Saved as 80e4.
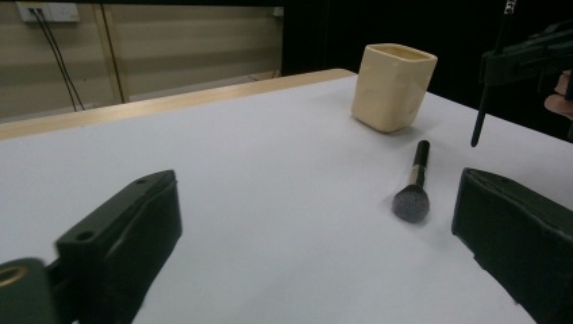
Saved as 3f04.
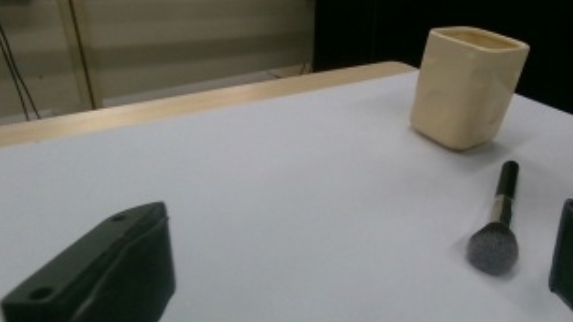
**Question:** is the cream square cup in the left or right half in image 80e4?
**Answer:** Right

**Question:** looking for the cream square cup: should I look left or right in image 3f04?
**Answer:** Right

